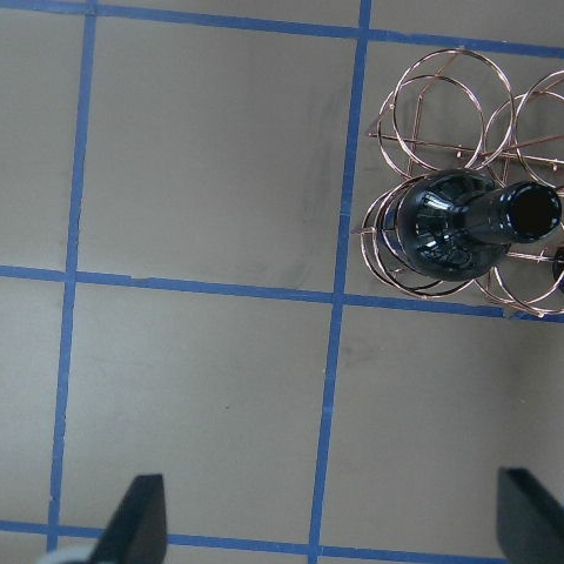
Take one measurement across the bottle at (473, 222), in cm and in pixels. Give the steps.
Physical span ≈ 6.5 cm
Edge pixels: (442, 171), (497, 261)
Span in the image = √((497 − 442)² + (261 − 171)²) = 105 px
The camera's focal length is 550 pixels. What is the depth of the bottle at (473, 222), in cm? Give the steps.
Depth = focal length × physical span ÷ span in the image = 550 × 6.5 ÷ 105 = 34.0 cm
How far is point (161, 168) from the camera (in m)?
0.494
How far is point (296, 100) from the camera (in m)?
0.492
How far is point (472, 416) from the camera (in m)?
0.510
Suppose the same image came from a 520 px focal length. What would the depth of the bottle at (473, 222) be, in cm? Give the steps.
Depth = focal length × physical span ÷ span in the image = 520 × 6.5 ÷ 105 = 32.2 cm
